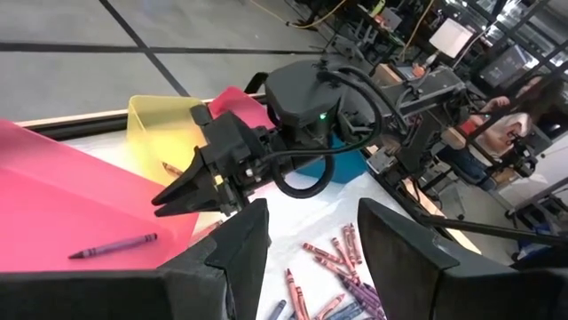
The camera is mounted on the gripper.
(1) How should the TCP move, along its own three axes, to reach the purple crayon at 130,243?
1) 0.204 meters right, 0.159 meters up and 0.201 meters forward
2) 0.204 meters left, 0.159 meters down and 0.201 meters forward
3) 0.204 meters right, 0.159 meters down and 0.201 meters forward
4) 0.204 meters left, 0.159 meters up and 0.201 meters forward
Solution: 2) 0.204 meters left, 0.159 meters down and 0.201 meters forward
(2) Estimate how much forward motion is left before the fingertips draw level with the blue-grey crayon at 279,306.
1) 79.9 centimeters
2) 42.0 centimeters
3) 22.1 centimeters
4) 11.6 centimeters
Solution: 3) 22.1 centimeters
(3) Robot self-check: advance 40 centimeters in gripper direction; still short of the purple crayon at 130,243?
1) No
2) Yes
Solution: 1) No
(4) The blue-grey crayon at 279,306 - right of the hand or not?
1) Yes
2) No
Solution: 2) No
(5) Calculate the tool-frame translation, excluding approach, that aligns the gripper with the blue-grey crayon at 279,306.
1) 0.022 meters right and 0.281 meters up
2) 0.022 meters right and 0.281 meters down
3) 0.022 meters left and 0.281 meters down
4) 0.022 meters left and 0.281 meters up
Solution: 3) 0.022 meters left and 0.281 meters down
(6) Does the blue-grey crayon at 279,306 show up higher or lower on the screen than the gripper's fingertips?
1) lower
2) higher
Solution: 1) lower
